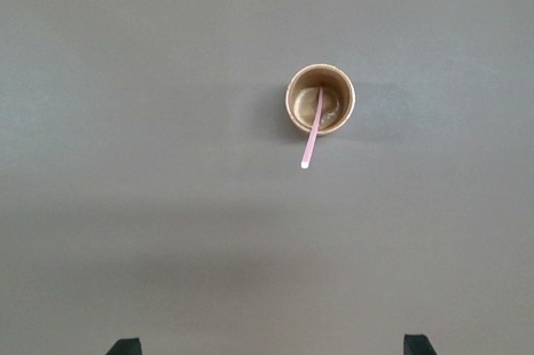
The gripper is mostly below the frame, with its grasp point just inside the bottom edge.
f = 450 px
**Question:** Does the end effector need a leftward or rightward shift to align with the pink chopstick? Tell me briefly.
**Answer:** From what I can see, right.

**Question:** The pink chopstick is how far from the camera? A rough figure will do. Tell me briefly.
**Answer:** Depth: 583 mm.

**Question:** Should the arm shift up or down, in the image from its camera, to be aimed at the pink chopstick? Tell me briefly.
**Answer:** Up, as the camera sees it.

